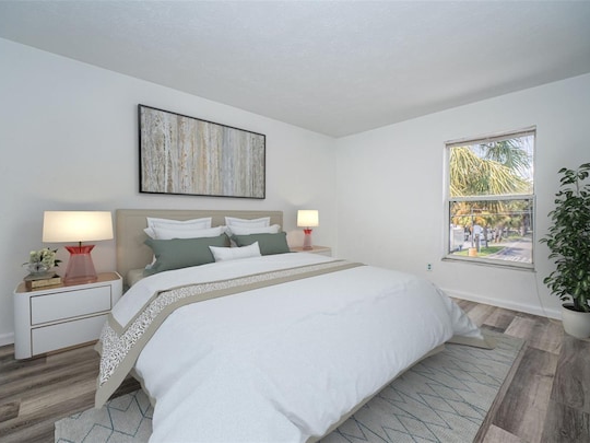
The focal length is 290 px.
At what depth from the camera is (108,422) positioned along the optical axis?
1.50 m

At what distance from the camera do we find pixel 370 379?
147 centimetres

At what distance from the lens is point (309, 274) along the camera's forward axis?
229 cm

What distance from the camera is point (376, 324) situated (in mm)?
1668

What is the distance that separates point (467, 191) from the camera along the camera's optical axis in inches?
156

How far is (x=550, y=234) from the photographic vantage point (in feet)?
10.2

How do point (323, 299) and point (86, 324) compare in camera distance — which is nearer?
point (323, 299)

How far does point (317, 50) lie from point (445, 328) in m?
2.47

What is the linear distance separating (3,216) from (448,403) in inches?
142

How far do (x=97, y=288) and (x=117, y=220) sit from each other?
0.79 metres

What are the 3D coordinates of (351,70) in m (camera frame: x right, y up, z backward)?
(0.55, 1.49, -2.85)

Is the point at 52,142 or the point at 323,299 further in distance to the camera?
the point at 52,142

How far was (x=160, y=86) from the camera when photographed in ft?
10.4

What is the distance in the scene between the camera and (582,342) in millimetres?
2623

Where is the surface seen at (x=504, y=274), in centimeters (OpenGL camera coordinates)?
(254, -64, -358)

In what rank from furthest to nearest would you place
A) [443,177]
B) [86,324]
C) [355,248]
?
1. [355,248]
2. [443,177]
3. [86,324]

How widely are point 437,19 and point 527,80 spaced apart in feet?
5.70

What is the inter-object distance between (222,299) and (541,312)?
11.8ft

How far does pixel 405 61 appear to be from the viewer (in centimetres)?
270

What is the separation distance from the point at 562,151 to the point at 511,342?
211cm

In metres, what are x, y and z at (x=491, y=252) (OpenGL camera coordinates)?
(2.52, -0.39, -3.79)

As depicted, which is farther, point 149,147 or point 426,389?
point 149,147

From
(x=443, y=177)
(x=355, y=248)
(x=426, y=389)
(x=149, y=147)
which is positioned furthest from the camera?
(x=355, y=248)
